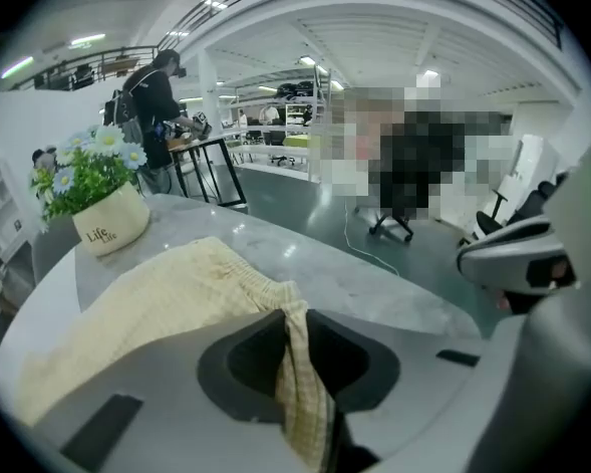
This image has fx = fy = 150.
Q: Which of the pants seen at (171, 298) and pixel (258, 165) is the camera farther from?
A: I'd go with pixel (258, 165).
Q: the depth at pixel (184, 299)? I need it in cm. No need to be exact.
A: Roughly 11 cm from the viewpoint.
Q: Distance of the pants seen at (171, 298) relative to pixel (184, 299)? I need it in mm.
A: Close to 15 mm.
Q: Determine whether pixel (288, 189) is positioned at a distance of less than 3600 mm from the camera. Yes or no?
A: Yes.
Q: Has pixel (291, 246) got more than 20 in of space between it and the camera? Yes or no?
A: No.
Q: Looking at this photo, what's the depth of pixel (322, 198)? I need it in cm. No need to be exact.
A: Its depth is about 186 cm.
